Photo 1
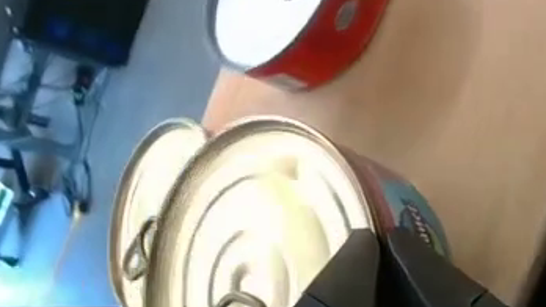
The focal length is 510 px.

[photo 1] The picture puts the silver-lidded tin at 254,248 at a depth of 13 centimeters.
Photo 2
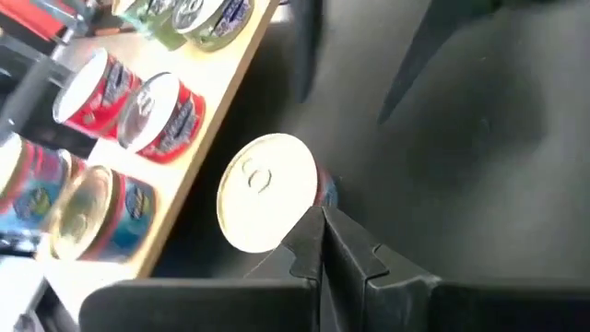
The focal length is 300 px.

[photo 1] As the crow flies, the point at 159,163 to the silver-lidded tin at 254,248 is 11 centimeters.
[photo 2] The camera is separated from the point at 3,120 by 221 centimeters.
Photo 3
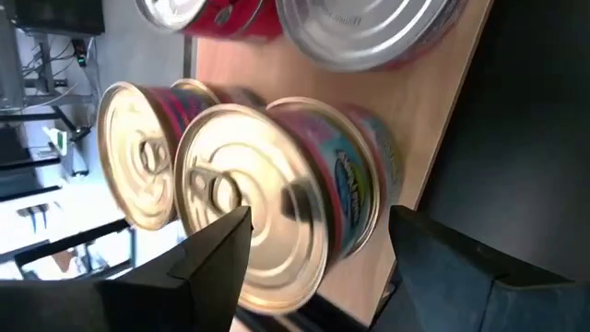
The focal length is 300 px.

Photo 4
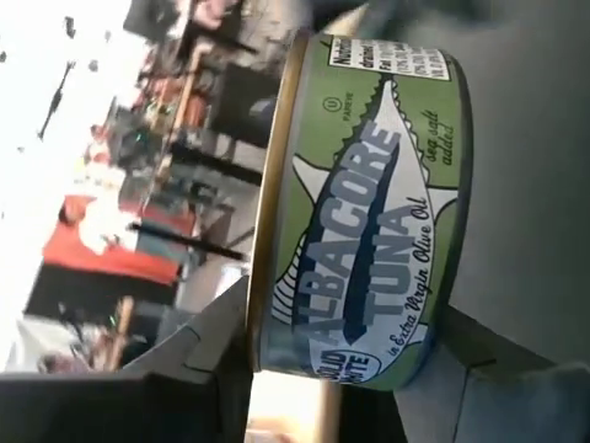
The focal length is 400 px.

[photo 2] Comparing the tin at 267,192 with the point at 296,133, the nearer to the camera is the tin at 267,192.
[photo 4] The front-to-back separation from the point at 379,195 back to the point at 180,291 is 416 centimeters.
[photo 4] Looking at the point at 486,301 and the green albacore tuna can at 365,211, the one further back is the point at 486,301.
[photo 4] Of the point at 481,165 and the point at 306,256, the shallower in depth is the point at 306,256.
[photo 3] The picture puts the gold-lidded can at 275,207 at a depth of 12 centimeters.
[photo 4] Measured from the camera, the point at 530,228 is 20 centimeters away.
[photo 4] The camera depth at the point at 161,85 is 384 centimeters.
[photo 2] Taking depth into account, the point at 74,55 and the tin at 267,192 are 453 centimeters apart.
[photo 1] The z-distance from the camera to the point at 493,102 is 16 centimeters.
